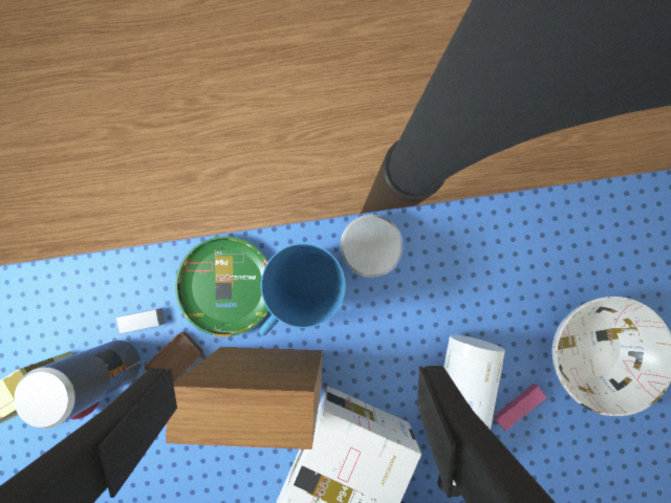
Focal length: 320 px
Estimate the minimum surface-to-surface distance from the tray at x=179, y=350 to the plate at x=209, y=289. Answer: 0.020 m
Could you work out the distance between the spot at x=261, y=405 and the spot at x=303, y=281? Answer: 0.180 m
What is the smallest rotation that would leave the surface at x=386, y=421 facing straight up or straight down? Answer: 90 deg
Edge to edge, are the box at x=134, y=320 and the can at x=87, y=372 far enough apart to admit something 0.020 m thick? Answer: no
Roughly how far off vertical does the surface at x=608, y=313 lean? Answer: 42 deg
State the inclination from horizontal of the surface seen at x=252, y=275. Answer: 0 deg
